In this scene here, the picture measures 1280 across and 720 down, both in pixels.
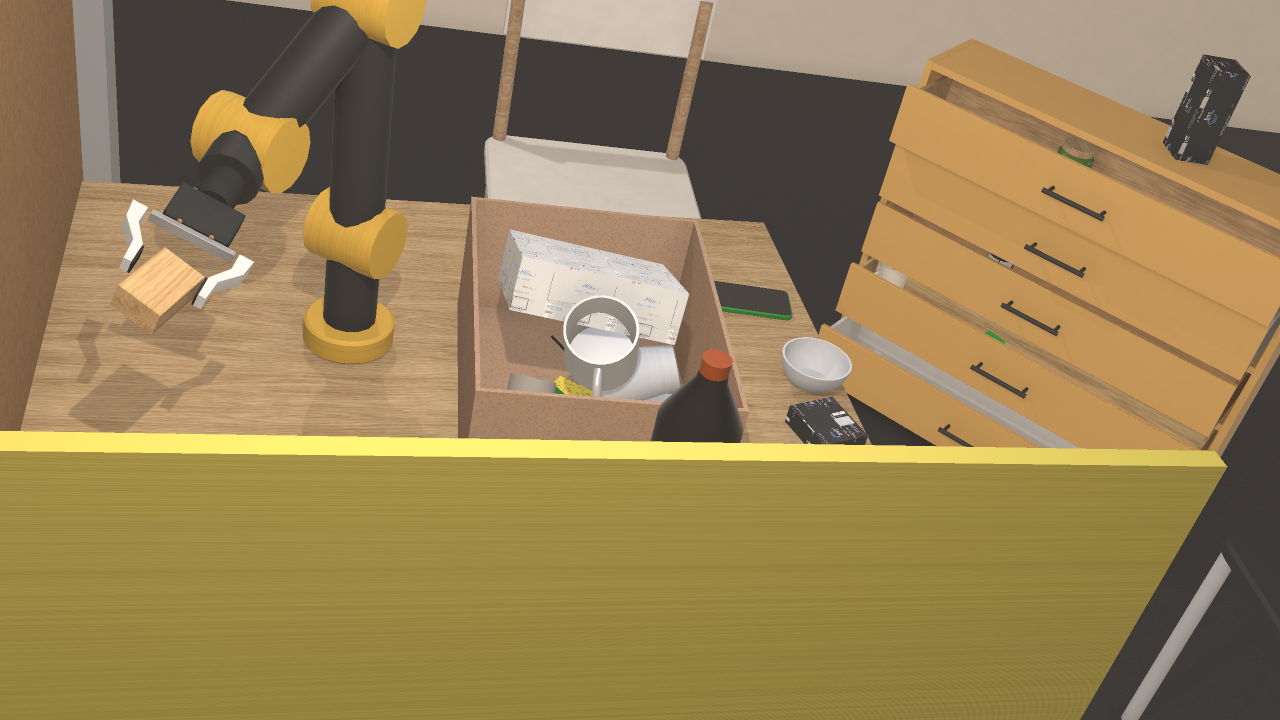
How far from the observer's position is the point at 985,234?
2.889m

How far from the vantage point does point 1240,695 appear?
2637mm

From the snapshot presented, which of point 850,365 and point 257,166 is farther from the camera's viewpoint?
point 850,365

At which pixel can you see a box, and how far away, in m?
[587,274], 1.587 m

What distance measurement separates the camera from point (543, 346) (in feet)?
5.926

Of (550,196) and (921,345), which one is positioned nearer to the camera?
(550,196)

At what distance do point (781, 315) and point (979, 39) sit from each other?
9.973 ft

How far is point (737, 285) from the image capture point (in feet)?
6.586

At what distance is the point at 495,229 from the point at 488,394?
1.303 feet

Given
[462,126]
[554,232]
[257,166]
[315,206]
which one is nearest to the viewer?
[257,166]

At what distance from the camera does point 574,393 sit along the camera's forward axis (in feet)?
5.549

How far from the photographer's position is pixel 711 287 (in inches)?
66.37

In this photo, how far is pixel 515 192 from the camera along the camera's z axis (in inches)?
107.91

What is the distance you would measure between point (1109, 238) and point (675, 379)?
1.389m

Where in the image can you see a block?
(157,290)

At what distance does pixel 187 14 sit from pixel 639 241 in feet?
9.346

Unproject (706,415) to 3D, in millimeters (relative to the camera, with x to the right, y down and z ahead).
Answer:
(65, 54, 1324)

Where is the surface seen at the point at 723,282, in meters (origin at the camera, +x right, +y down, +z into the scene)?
(0.123, -0.114, 2.007)

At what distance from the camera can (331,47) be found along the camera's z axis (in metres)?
1.445
